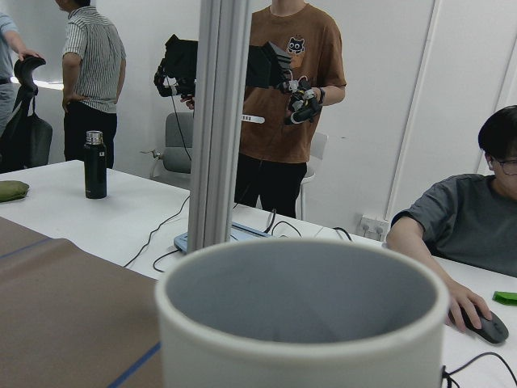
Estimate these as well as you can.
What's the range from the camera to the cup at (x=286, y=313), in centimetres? 15.3 centimetres
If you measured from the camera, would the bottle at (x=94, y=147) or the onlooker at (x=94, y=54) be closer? the bottle
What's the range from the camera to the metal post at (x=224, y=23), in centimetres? 46.9 centimetres
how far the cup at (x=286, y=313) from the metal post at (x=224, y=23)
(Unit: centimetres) 41.4 centimetres
